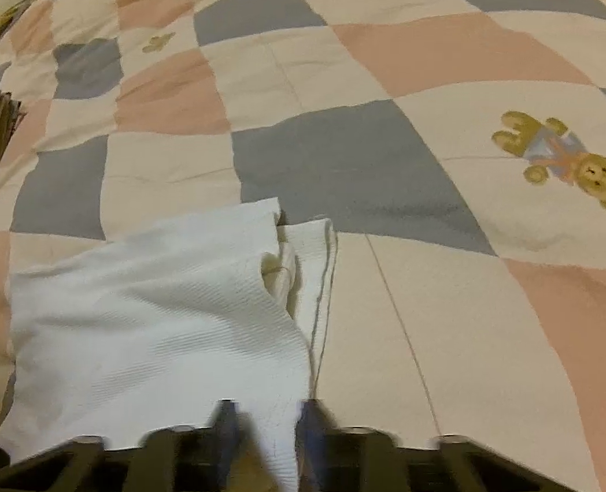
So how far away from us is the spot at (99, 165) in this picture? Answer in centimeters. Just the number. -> 35.6
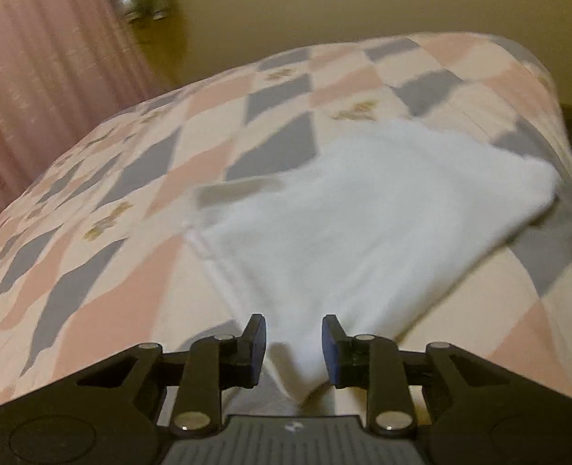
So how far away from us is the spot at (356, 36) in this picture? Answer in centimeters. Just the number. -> 156.9
